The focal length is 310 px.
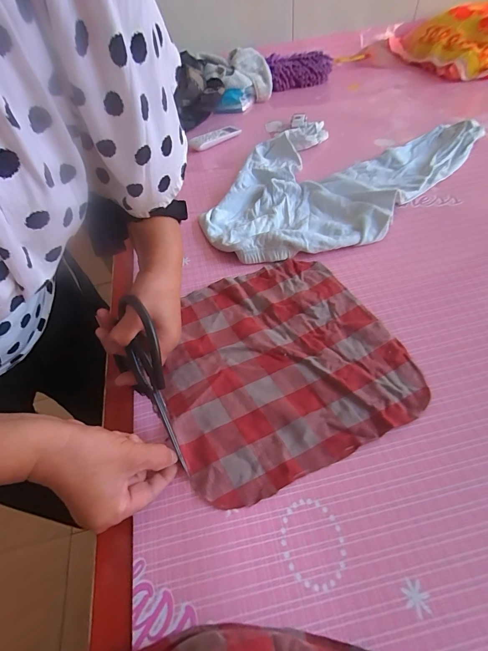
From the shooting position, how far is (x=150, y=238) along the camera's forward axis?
0.347 m

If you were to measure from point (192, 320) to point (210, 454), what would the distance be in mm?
181

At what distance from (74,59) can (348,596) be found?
439 millimetres

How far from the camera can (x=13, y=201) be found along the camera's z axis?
0.207 metres

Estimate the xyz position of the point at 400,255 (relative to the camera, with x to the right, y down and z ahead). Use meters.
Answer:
(0.234, -0.104, 0.469)

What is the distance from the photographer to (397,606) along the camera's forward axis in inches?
9.52

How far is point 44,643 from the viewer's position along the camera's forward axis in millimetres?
811

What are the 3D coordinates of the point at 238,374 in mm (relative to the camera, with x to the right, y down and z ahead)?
(-7, 58, 372)

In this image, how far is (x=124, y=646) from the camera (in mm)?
240

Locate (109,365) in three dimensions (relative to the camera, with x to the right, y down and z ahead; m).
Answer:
(-0.170, 0.050, 0.394)

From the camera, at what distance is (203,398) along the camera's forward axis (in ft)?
1.150

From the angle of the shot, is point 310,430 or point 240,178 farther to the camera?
point 240,178

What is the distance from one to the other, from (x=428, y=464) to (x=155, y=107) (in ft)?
1.339

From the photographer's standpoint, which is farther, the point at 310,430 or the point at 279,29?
the point at 279,29

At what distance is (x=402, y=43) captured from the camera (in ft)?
3.066

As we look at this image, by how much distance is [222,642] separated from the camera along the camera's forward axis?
21.6 centimetres

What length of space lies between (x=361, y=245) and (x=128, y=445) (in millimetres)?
420

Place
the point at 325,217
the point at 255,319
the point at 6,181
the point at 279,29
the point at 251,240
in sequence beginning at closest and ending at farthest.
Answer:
the point at 6,181, the point at 255,319, the point at 251,240, the point at 325,217, the point at 279,29

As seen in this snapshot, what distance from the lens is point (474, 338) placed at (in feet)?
1.244

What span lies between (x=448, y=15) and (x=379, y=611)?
4.306 ft

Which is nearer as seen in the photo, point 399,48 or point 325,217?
point 325,217

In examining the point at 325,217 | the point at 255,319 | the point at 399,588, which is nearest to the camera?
the point at 399,588

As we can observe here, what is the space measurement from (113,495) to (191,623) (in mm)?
115
